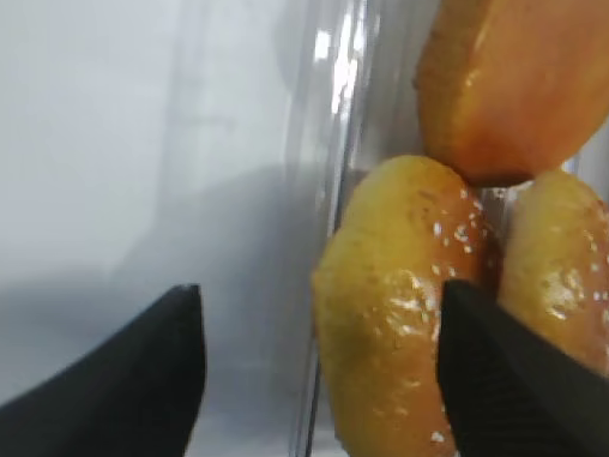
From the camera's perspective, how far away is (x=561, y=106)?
0.638 feet

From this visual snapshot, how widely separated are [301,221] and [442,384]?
9.2 centimetres

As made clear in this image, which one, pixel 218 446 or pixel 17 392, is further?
pixel 218 446

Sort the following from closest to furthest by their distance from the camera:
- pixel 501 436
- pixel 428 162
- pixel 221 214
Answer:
1. pixel 501 436
2. pixel 428 162
3. pixel 221 214

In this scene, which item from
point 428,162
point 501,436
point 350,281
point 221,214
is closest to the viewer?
point 501,436

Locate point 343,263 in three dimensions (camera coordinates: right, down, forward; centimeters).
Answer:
(0.9, 0.8, 14.2)

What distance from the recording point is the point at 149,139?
180mm

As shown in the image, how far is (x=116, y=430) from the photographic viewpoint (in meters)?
0.075

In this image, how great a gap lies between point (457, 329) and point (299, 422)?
117mm

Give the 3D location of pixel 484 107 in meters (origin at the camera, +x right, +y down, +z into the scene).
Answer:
(0.052, -0.035, 0.169)

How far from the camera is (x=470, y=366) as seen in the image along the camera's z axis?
0.332 feet

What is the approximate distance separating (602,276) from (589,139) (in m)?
0.075

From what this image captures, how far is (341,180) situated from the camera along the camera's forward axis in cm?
20.2

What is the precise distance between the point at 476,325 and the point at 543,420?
2.6 centimetres

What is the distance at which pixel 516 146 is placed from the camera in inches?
7.41

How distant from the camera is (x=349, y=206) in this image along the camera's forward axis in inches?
6.08

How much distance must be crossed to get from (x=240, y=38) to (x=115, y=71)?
0.129ft

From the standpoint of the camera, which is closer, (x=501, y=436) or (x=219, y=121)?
(x=501, y=436)

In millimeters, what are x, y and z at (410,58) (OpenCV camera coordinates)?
(37, -60, 203)

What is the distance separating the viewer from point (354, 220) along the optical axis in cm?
14.8

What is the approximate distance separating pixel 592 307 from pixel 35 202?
0.515 ft

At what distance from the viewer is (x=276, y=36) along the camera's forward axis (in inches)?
7.38

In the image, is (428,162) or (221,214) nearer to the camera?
(428,162)
